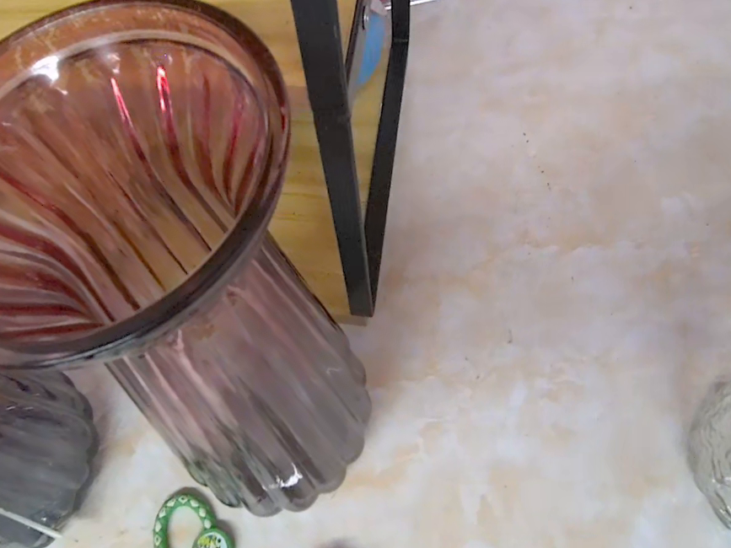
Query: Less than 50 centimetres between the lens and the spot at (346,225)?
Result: yes
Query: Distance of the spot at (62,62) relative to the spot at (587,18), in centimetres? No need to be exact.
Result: 39 centimetres
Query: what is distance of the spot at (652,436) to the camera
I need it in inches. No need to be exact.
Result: 12 inches
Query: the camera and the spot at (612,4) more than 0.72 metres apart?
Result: no
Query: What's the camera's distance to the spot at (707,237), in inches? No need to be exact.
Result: 14 inches
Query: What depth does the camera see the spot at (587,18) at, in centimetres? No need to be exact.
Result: 43 centimetres
